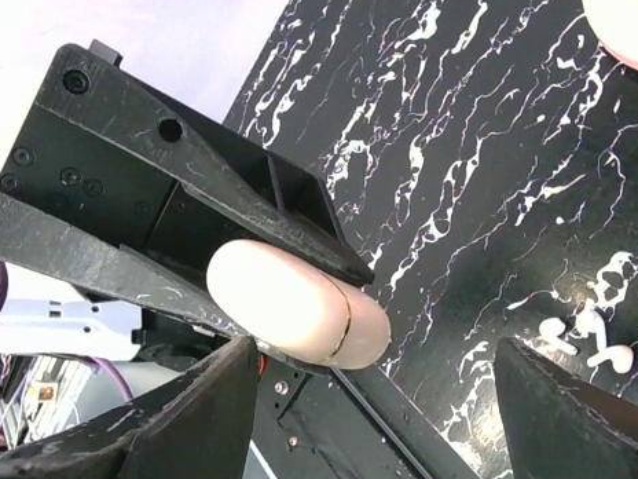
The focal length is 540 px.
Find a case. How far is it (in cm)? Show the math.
Location: (293, 304)
Endpoints: (276, 349), (316, 269)
Span in the image = sqrt((316 - 276)**2 + (349 - 269)**2) = 89 px
Actual span ~ 2.4 cm
Distance from the camera = focal length * actual span / span in the image = 540 * 2.4 / 89 = 14.6 cm
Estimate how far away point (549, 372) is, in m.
0.11
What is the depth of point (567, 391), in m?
0.10
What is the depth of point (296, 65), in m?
0.65
